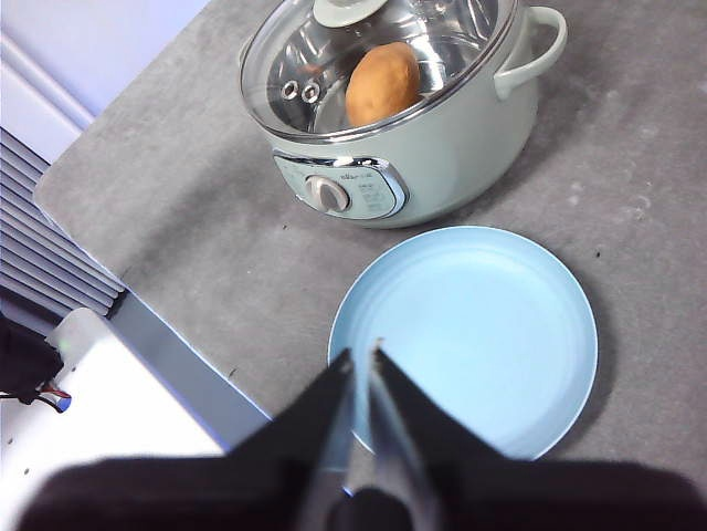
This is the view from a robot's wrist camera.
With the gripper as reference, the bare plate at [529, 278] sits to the right.
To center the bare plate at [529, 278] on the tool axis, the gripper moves 0.132 m to the right and 0.080 m down.
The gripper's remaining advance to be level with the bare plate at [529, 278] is 0.245 m.
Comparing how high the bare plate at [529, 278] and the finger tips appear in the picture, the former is higher.
